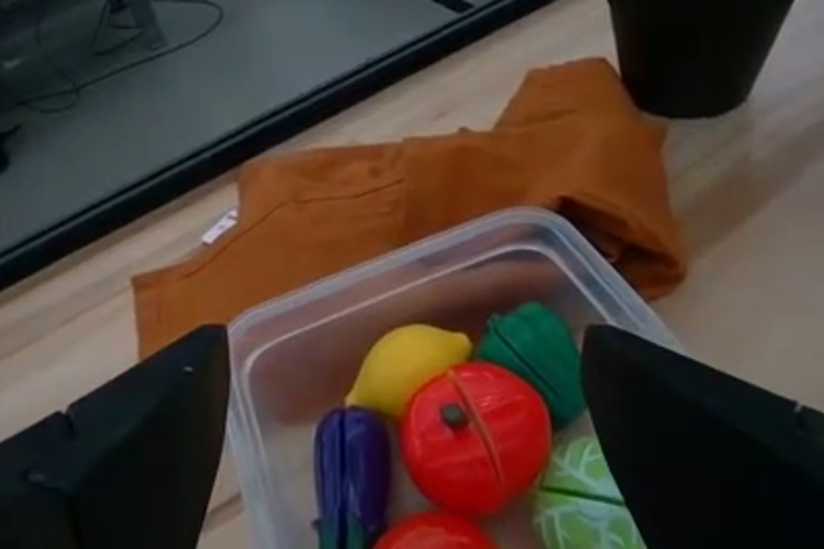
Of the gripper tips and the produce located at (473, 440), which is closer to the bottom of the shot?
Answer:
the produce located at (473, 440)
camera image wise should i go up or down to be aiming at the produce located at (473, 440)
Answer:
down
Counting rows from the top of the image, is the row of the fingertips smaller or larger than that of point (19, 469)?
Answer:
smaller
